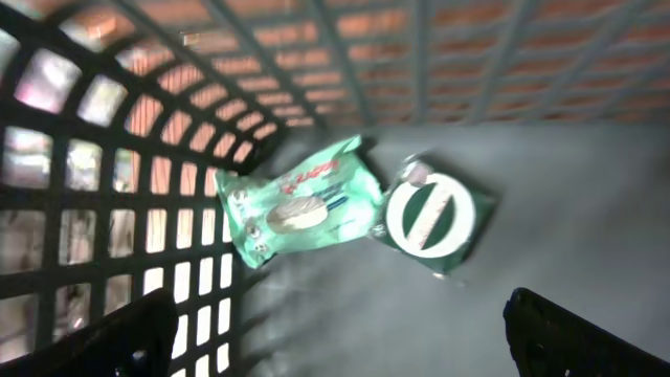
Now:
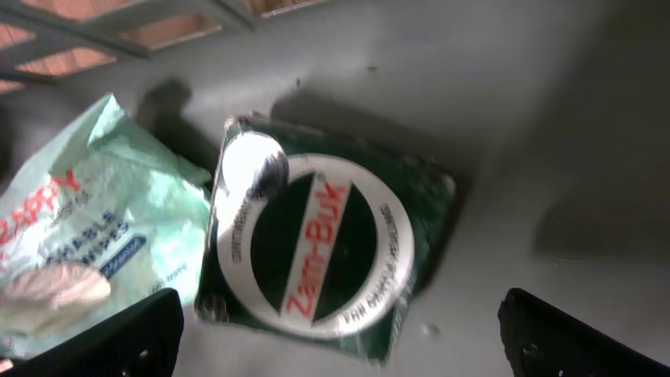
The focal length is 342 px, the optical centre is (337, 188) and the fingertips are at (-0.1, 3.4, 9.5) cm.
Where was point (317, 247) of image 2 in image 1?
[431, 214]
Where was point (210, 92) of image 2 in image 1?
[386, 146]
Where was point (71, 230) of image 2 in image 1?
[326, 184]
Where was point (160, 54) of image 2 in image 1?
[375, 126]
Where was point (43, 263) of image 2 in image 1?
[310, 195]
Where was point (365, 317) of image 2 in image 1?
[443, 252]
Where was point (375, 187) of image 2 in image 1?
[461, 194]
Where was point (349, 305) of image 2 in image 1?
[437, 244]
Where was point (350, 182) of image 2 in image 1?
[450, 190]
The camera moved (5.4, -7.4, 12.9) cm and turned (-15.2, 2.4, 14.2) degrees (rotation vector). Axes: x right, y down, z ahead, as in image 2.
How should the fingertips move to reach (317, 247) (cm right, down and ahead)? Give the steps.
In image 1: (431, 214)
Lens distortion: small
Corrected for the turn = (431, 214) rotated by (15.2, -2.4, -14.2) degrees = (410, 101)
Shift in y = 101 - 247 = -146 px
Pixels from centre = 101 - 188 = -87 px
Depth = (focal length * move down - pixels from centre * move ahead) / shift = (342 * (-7.4) - (-87) * 12.9) / (-146) = (-2530.8 - (-1122.3)) / (-146) = -1408.5 / (-146) = 9.6 cm
Right of the camera = (x - centre x) * depth / focal length = (317 - 337) * 9.6 / 342 = -0.6 cm
Down from the camera = (y - centre y) * depth / focal length = (247 - 188) * 9.6 / 342 = 1.7 cm
Offset = (right, down, depth) - fingertips = (-0.6, 1.7, 9.6) - (-0.1, 3.4, 9.5) = (-0.5, -1.7, 0.1) cm
Is that point where the fingertips would close? maybe
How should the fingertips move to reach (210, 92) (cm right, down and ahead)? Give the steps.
In image 1: (386, 146)
Lens distortion: small
Corrected for the turn = (386, 146) rotated by (15.2, -2.4, -14.2) degrees = (350, 40)
Shift in x = 350 - 210 = 140 px
Pixels from centre = 350 - 337 = 13 px
Depth = (focal length * move right - pixels from centre * move ahead) / shift = (342 * 5.4 - 13 * 12.9) / 140 = (1846.8 - 167.7) / 140 = 1679.1 / 140 = 12.0 cm
Right of the camera = (x - centre x) * depth / focal length = (210 - 337) * 12.0 / 342 = -4.5 cm
Down from the camera = (y - centre y) * depth / focal length = (92 - 188) * 12.0 / 342 = -3.4 cm
Offset = (right, down, depth) - fingertips = (-4.5, -3.4, 12.0) - (-0.1, 3.4, 9.5) = (-4.4, -6.8, 2.5) cm
Is that point where the fingertips would close? no
